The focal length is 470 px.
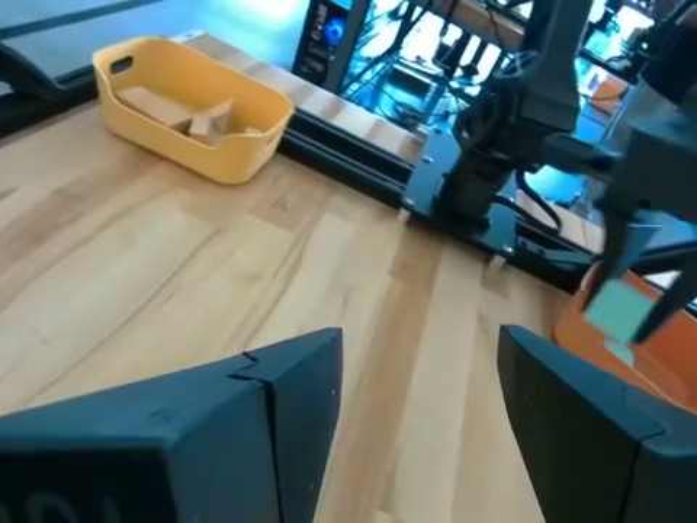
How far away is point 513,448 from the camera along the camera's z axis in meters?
0.32

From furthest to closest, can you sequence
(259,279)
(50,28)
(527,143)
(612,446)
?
(50,28) → (527,143) → (259,279) → (612,446)

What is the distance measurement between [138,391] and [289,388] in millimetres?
21

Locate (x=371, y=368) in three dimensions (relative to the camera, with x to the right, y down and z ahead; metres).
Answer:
(0.016, 0.076, 0.332)

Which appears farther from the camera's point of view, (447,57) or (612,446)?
(447,57)

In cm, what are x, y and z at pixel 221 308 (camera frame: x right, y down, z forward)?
(-8.6, 3.2, 32.8)

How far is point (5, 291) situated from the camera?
0.29 meters

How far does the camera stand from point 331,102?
0.62 metres

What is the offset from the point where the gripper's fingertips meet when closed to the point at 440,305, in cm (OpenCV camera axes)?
(6.3, 1.8, 29.5)

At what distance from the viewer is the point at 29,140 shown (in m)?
0.38

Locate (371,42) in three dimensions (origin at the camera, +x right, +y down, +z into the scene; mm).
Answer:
(118, -1121, 2414)

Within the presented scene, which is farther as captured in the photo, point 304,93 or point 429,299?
point 304,93

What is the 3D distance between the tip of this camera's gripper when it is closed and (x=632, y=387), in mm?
47

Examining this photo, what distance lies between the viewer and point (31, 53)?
1921 mm

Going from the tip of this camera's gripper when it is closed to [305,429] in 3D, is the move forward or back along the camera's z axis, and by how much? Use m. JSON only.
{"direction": "back", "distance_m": 0.034}

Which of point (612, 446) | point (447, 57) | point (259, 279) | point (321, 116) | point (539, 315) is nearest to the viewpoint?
point (612, 446)

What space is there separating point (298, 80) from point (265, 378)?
623 millimetres

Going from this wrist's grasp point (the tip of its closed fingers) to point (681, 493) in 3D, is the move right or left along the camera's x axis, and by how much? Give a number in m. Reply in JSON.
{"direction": "right", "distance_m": 0.020}

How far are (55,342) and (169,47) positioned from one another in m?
0.30

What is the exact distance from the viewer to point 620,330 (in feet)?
0.94

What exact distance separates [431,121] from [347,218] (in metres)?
2.17

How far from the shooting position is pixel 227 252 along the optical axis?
367 millimetres

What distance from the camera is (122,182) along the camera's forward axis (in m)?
0.38

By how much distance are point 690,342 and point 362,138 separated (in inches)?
15.22

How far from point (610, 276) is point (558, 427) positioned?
244 mm

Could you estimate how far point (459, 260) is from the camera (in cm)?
46.2

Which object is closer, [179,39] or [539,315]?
[539,315]
